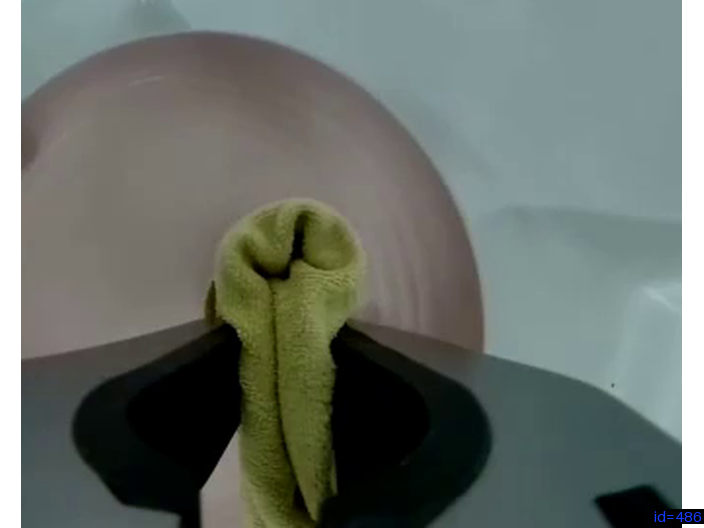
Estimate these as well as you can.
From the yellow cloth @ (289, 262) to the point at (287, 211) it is 1.7 cm.
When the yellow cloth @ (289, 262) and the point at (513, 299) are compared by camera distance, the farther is the point at (513, 299).
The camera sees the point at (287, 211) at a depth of 9.1 cm.
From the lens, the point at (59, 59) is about 15.2 cm away.
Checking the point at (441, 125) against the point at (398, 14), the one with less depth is the point at (398, 14).
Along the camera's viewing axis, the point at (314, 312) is 8.9 cm out.
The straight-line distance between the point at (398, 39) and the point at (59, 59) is 33.0 cm.
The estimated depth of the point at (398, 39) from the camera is 10.3 cm.
